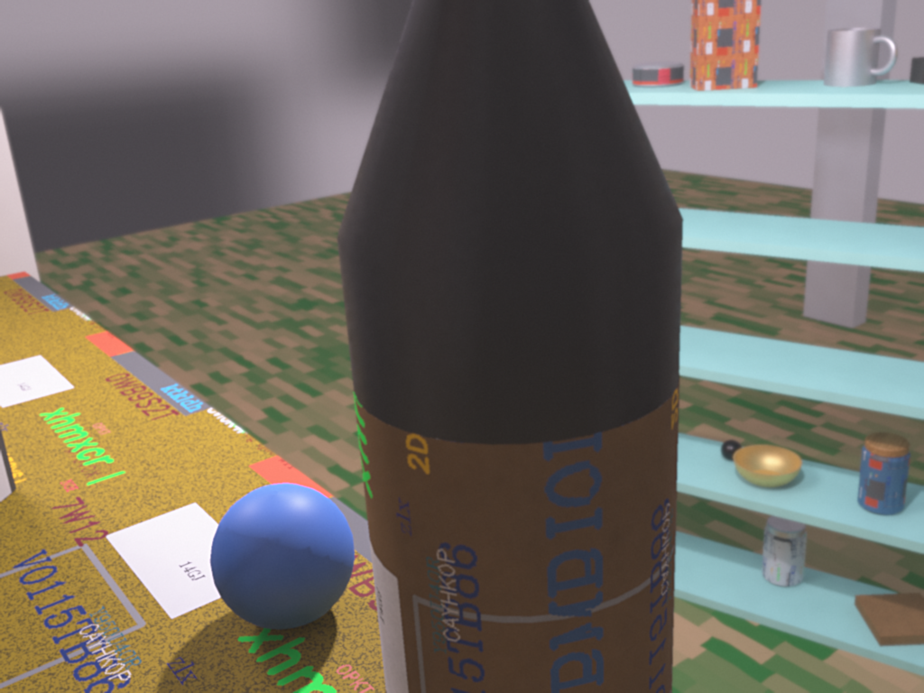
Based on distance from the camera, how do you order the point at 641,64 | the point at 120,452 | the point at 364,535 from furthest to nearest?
the point at 641,64
the point at 120,452
the point at 364,535

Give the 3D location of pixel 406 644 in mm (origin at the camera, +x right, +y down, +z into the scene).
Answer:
(-13, 70, 218)

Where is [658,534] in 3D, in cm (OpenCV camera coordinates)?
(4.4, 4.2, 20.9)

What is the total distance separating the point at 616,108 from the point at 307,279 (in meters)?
3.834

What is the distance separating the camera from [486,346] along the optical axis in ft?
0.586

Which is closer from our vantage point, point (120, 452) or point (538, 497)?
point (538, 497)

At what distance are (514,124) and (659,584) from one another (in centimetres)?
11.0

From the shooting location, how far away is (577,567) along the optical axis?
197 mm

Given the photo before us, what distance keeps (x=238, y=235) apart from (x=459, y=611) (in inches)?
187.06

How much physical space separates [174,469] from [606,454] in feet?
1.230

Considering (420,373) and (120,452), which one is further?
(120,452)

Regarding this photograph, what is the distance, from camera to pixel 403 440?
0.195 meters

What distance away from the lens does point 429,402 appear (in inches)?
7.38

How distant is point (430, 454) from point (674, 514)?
0.211ft

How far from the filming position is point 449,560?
20.0 centimetres

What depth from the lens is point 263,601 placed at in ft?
1.144

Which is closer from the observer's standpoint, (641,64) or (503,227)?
(503,227)

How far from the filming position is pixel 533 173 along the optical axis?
0.570ft

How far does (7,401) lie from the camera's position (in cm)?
61.8

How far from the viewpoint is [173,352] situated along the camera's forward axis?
3200 mm

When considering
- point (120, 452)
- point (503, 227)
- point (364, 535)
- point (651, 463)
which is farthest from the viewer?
point (120, 452)

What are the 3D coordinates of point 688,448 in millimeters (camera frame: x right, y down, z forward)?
(437, 196, 1802)

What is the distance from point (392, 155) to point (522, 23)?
0.035 m
